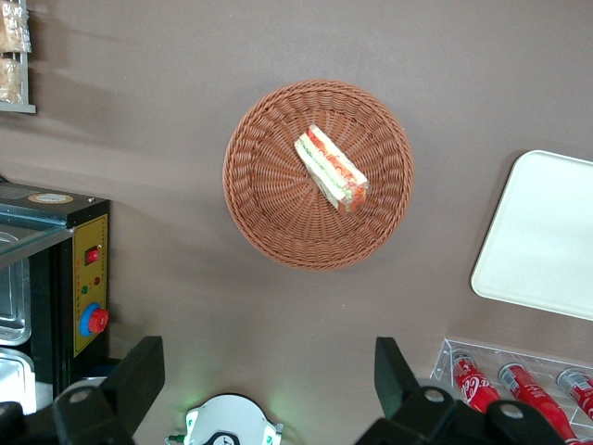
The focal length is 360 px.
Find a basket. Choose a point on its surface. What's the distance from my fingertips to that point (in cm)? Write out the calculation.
Where the fingertips would meet: at (272, 342), depth ≈ 16.3 cm
Basket: at (281, 210), depth ≈ 60.9 cm
Forward = object depth - fingertip depth = 60.9 - 16.3 = 44.6 cm
Right of the fingertips ≈ -1.8 cm
Down from the fingertips ≈ -8.0 cm
Distance = √(forward² + right² + down²) = √(44.6² + (-1.8)² + (-8.0)²) = 45.3 cm
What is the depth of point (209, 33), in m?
0.556
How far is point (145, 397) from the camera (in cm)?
13.0
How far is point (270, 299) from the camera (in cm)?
67.6
